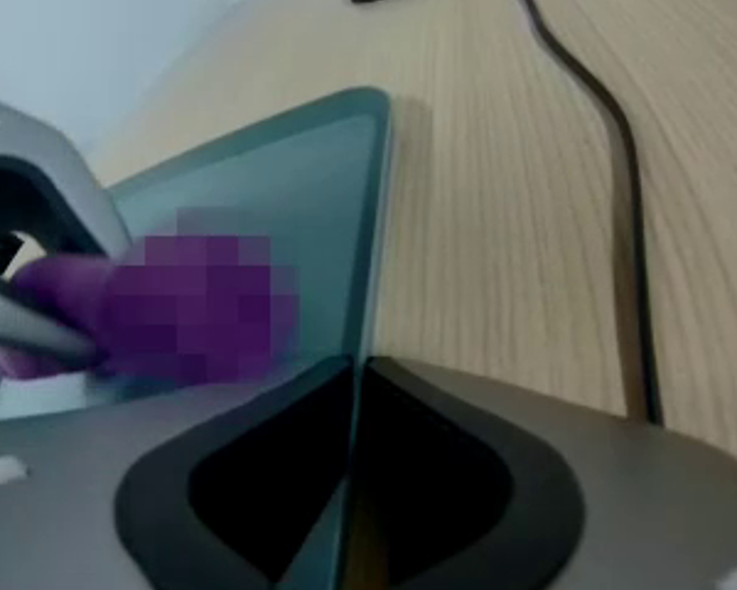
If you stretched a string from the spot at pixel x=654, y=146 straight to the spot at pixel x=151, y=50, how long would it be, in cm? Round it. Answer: 126
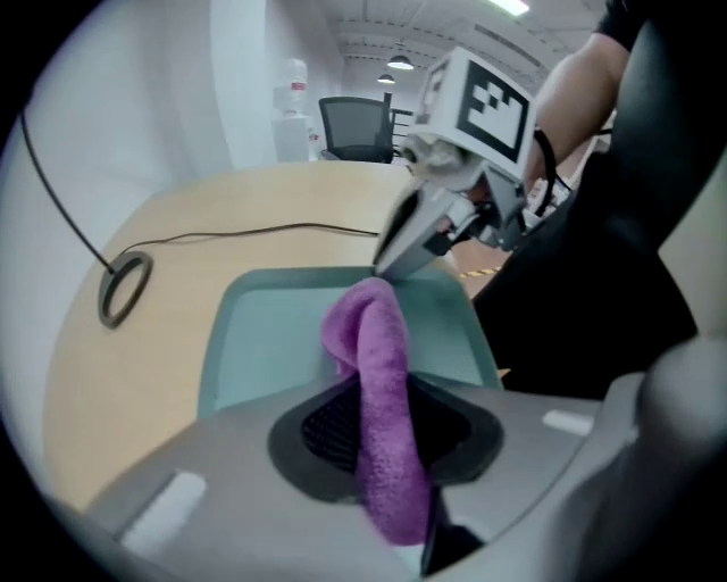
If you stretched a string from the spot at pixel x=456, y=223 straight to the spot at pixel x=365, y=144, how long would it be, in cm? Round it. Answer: 117
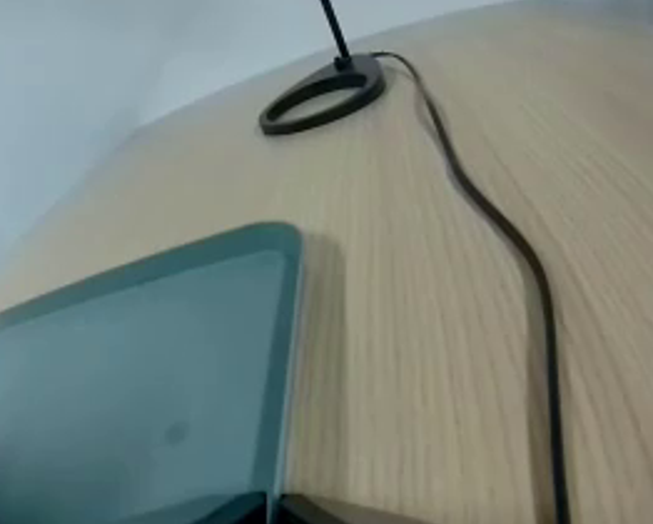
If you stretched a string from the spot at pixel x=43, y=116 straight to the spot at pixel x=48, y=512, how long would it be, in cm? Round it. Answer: 108
